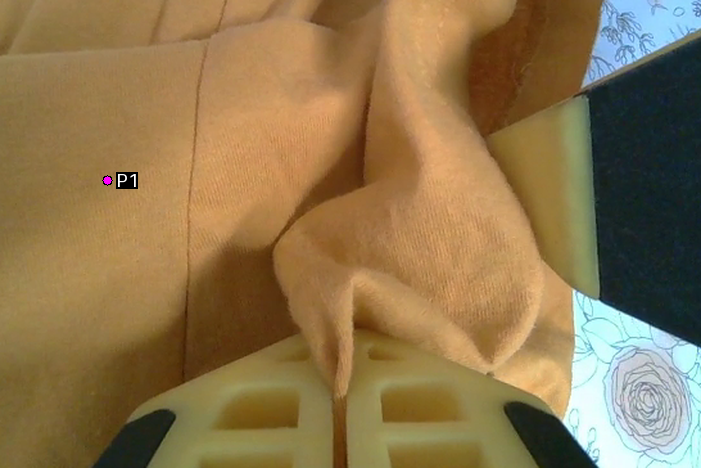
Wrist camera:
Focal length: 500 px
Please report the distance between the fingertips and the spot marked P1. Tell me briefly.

Close to 5.2 cm.

